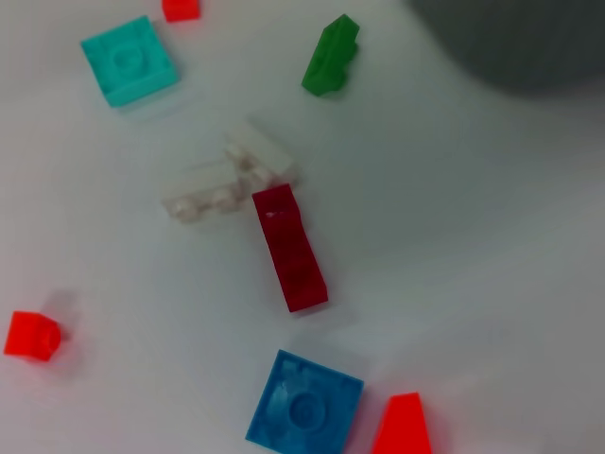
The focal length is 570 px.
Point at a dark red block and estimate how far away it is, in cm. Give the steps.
Location: (290, 247)
Edge pixels: (270, 186), (310, 307)
Size in pixels = sqrt((310 - 270)**2 + (307 - 186)**2) = 127 px
Physical size ~ 5.1 cm
Depth = focal length * physical size / size in pixels = 570 * 5.1 / 127 = 22.9 cm
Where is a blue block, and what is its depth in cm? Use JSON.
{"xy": [304, 402], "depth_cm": 20.1}
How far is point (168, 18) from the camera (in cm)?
26.8
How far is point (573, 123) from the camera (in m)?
0.24
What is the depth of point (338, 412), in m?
0.20
